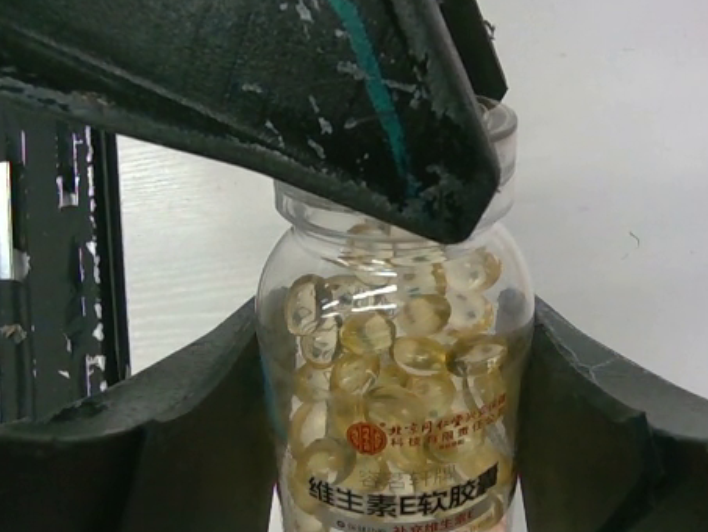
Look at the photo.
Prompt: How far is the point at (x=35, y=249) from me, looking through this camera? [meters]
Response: 0.366m

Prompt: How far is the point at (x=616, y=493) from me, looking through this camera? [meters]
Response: 0.070m

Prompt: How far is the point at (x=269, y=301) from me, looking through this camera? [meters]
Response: 0.107m

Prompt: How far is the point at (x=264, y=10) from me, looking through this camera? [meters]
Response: 0.064m

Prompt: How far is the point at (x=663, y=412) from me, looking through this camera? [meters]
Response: 0.072m

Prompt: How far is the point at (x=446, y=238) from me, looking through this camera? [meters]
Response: 0.078m

